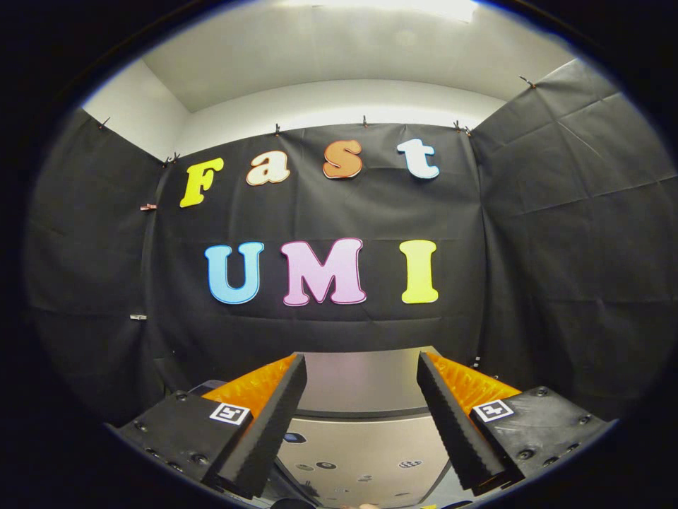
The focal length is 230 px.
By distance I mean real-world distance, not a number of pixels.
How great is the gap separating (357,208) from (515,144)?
0.786 metres

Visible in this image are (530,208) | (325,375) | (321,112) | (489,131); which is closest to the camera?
(325,375)

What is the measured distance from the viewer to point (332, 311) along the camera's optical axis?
3.045ft

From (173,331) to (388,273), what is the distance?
1.185 meters

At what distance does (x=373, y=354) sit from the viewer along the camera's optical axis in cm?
49.3

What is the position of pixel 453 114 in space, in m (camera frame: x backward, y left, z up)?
(-1.065, -0.683, 1.027)

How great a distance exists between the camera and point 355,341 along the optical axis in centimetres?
88.5

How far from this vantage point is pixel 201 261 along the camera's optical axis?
3.385 feet

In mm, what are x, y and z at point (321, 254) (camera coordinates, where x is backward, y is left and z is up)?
(-980, 74, 2)

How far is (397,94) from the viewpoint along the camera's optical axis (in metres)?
1.156

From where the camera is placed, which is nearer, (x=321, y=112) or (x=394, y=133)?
(x=394, y=133)

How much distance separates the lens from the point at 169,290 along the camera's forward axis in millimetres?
1007

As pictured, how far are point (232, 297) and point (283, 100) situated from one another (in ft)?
4.902

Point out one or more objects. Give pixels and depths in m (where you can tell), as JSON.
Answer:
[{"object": "washing machine", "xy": [357, 431], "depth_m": 0.237}, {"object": "bright light", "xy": [399, 3]}]

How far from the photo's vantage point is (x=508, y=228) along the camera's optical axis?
2.465 ft

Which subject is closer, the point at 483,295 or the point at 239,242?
the point at 483,295

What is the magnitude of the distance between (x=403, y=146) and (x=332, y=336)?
108.3cm

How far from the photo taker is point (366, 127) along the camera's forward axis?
1.081m
